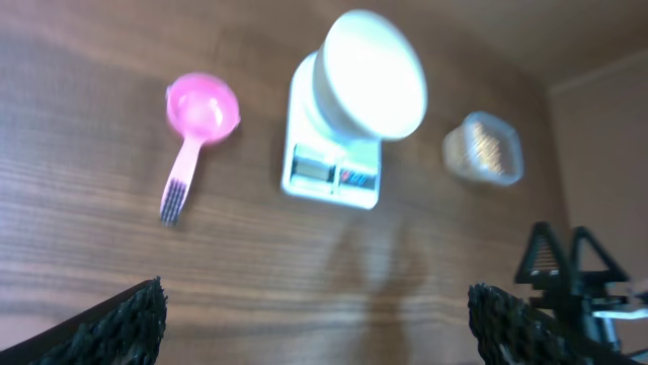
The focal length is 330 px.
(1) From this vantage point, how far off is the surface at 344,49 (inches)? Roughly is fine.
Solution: about 15 inches
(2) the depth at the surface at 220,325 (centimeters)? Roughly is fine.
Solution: about 35 centimeters
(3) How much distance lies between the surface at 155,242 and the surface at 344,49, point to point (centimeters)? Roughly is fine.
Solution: about 30 centimeters
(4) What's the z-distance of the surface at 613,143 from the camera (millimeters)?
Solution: about 818 millimeters
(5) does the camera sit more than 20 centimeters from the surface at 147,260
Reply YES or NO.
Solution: YES
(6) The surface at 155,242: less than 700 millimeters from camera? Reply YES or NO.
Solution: YES
